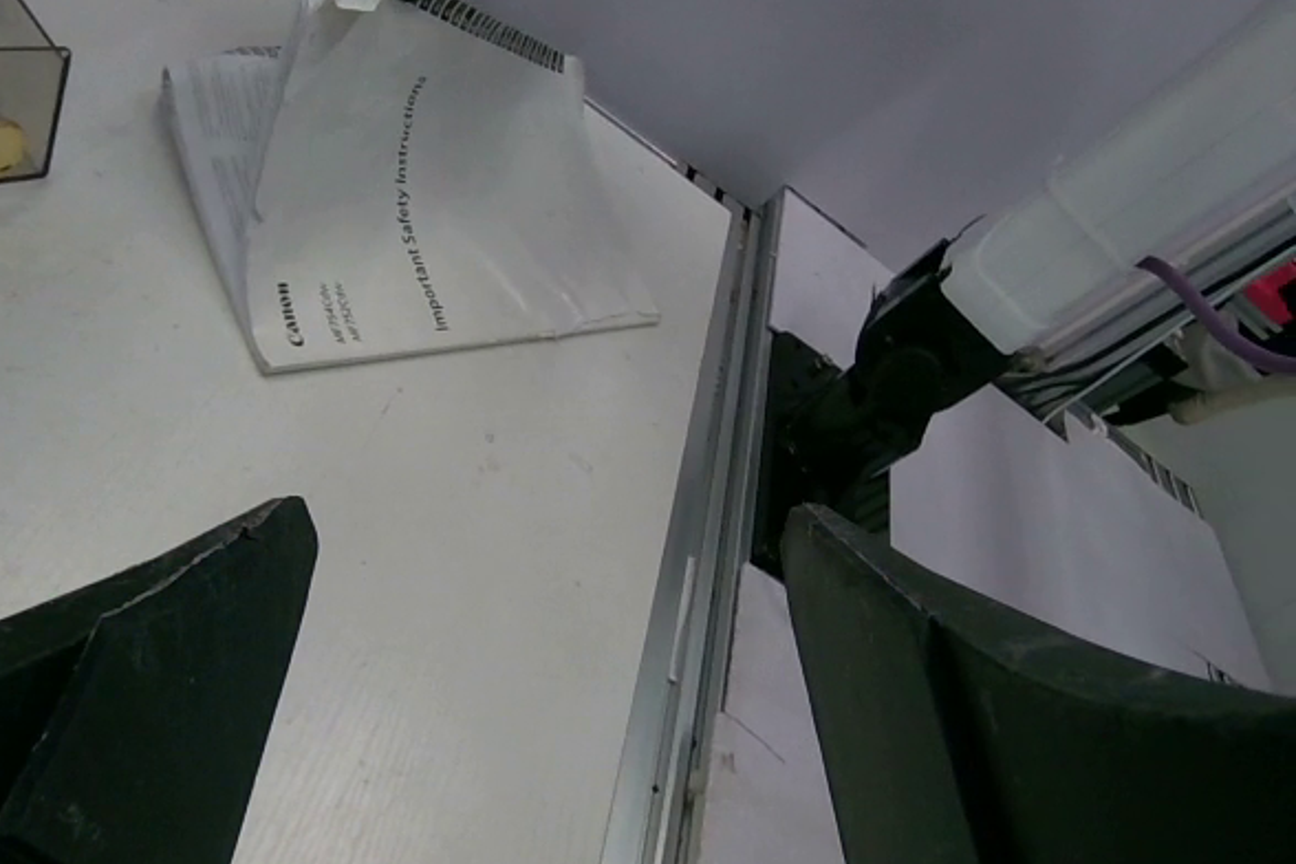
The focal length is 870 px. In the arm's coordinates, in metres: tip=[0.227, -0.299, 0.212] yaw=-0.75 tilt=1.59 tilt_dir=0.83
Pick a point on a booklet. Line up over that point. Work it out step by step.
Booklet: pixel (437, 197)
Where the gripper would land: (247, 809)
Error right in the picture ≈ 0.016 m
Error up in the picture ≈ 0.307 m
Picture right, in the arm's axes = (cos(yaw), sin(yaw)) = (cos(-0.75), sin(-0.75)) = (0.732, -0.682)
Picture up, in the arm's axes = (-sin(yaw), cos(yaw)) = (0.682, 0.732)
Move = error right × picture right + error up × picture up = 0.016 × (0.732, -0.682) + 0.307 × (0.682, 0.732) = (0.221, 0.214) m
New position = tip + move = (0.227, -0.299) + (0.221, 0.214) = (0.448, -0.085) m
Distance to move = √(0.221² + 0.214²) = 0.308 m
Lined up before the move (within 0.02 m)? 0.308 ≥ 0.02, so no
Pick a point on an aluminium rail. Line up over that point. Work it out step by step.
Aluminium rail: pixel (704, 466)
Where the gripper would land: (247, 809)
Error right in the picture ≈ 0.203 m
Error up in the picture ≈ 0.219 m
Picture right, in the arm's axes = (cos(yaw), sin(yaw)) = (cos(-0.75), sin(-0.75)) = (0.732, -0.682)
Picture up, in the arm's axes = (-sin(yaw), cos(yaw)) = (0.682, 0.732)
Move = error right × picture right + error up × picture up = 0.203 × (0.732, -0.682) + 0.219 × (0.682, 0.732) = (0.298, 0.022) m
New position = tip + move = (0.227, -0.299) + (0.298, 0.022) = (0.525, -0.277) m
Distance to move = √(0.298² + 0.022²) = 0.299 m
Lined up before the move (within 0.02 m)? 0.299 ≥ 0.02, so no
